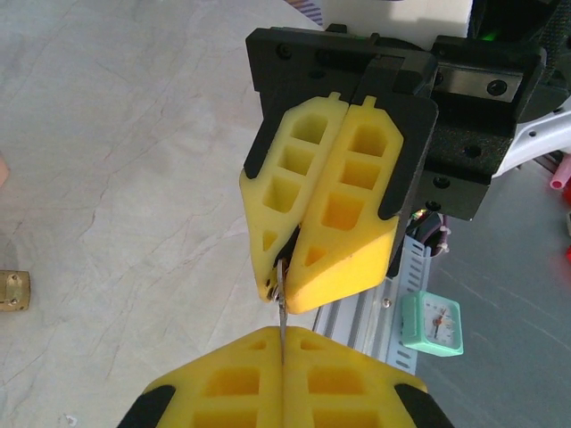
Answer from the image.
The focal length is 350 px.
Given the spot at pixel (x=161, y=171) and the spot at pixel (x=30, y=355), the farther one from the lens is the spot at pixel (x=161, y=171).
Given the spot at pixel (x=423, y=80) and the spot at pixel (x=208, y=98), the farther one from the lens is the spot at pixel (x=208, y=98).
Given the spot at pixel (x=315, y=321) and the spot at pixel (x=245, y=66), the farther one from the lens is the spot at pixel (x=245, y=66).
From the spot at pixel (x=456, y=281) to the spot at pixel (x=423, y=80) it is 428 mm.
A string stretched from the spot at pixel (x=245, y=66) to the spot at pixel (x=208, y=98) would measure 83 mm.
